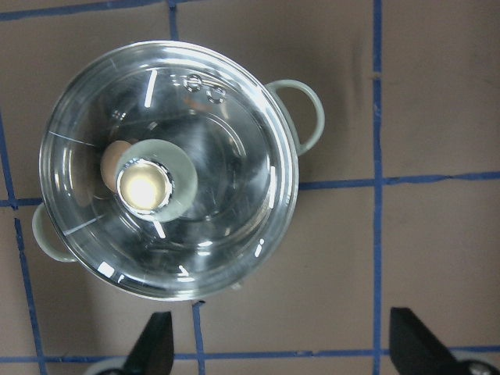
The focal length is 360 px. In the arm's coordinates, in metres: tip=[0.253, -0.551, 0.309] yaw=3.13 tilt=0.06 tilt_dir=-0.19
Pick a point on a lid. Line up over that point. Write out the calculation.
Lid: pixel (234, 140)
Where the gripper would land: (277, 229)
Error right in the image: about -0.045 m
Error up in the image: about 0.086 m
Image right, in the arm's axes = (cos(yaw), sin(yaw)) = (cos(3.13), sin(3.13)) = (-1.000, 0.012)
Image up, in the arm's axes = (-sin(yaw), cos(yaw)) = (-0.012, -1.000)
Move = error right * image right + error up * image up = -0.045 * (-1.000, 0.012) + 0.086 * (-0.012, -1.000) = (0.044, -0.087) m
New position = tip + move = (0.253, -0.551) + (0.044, -0.087) = (0.297, -0.638) m
Distance to move = sqrt(0.044^2 + (-0.087)^2) = 0.097 m
Already lined up (within 0.02 m)? 0.097 >= 0.02, so no
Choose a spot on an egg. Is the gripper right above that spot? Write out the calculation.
Egg: pixel (109, 161)
Where the gripper would land: (277, 229)
Error right in the image: about -0.177 m
Error up in the image: about 0.066 m
Image right, in the arm's axes = (cos(yaw), sin(yaw)) = (cos(3.13), sin(3.13)) = (-1.000, 0.012)
Image up, in the arm's axes = (-sin(yaw), cos(yaw)) = (-0.012, -1.000)
Move = error right * image right + error up * image up = -0.177 * (-1.000, 0.012) + 0.066 * (-0.012, -1.000) = (0.176, -0.068) m
New position = tip + move = (0.253, -0.551) + (0.176, -0.068) = (0.429, -0.619) m
Distance to move = sqrt(0.176^2 + (-0.068)^2) = 0.189 m
Lined up (within 0.02 m)? 0.189 >= 0.02, so no
